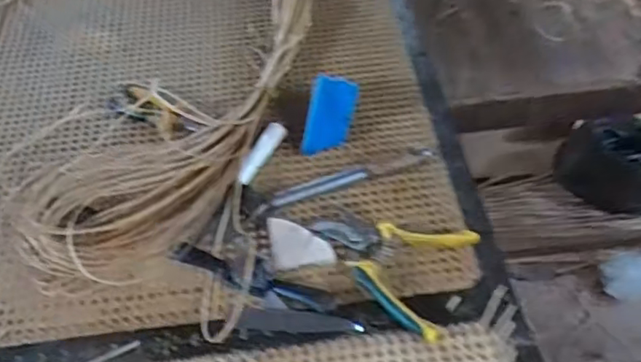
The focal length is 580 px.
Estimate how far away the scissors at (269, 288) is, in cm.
62.7
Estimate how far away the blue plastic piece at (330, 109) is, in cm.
75.9
